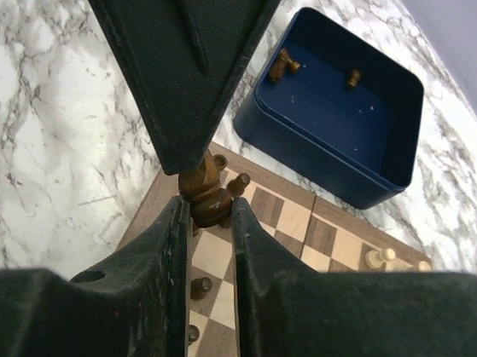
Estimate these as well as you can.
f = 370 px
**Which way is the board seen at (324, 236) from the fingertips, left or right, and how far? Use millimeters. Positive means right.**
+98

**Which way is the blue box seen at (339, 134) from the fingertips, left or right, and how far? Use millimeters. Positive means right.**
+143

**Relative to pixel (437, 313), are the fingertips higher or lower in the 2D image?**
higher

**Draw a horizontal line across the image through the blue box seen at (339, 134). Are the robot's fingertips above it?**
no

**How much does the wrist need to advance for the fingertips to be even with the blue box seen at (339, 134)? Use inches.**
9.0

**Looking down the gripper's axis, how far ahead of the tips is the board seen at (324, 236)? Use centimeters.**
8.4

